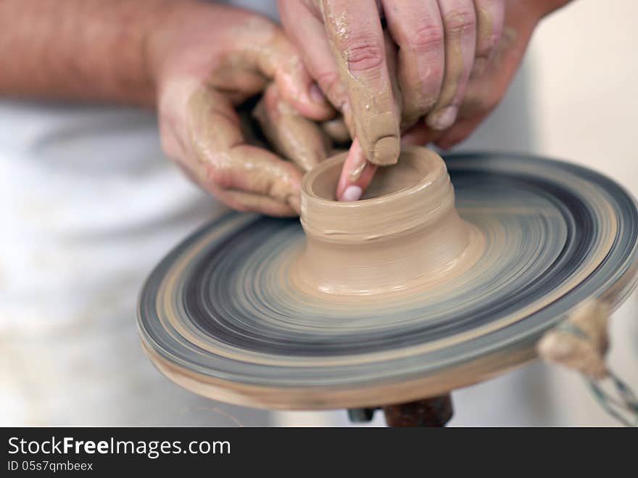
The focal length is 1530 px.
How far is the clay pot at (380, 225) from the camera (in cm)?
84.7
